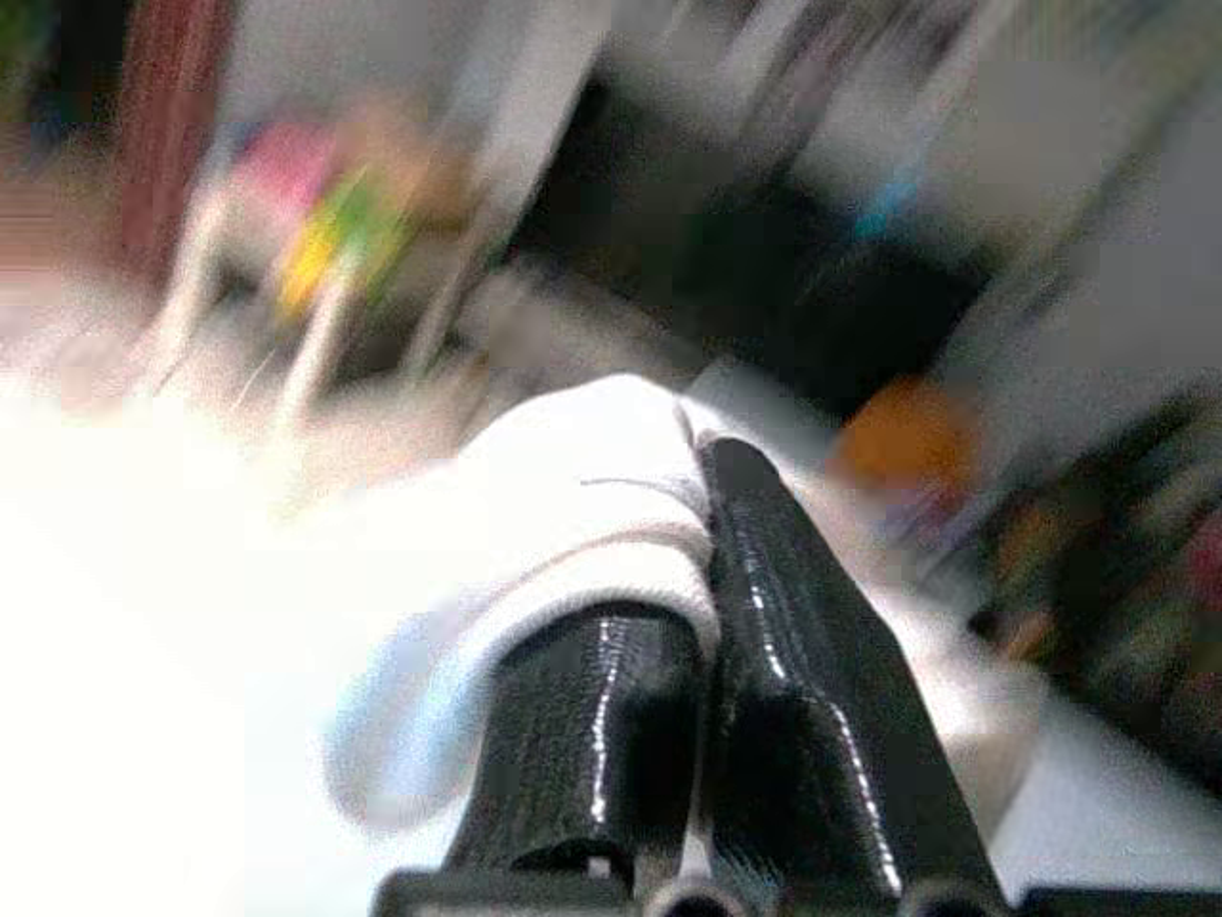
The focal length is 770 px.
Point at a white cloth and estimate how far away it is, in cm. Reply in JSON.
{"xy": [569, 507], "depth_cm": 7.1}
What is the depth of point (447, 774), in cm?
6.8
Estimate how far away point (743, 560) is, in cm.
6.6
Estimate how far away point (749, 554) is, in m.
0.066
